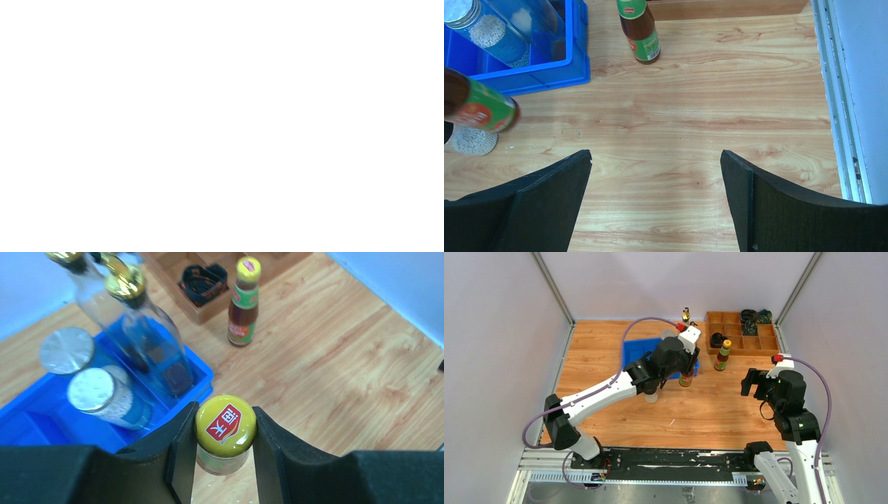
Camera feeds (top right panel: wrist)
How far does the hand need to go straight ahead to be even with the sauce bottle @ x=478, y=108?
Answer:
3.5 in
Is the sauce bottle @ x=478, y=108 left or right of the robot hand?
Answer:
left
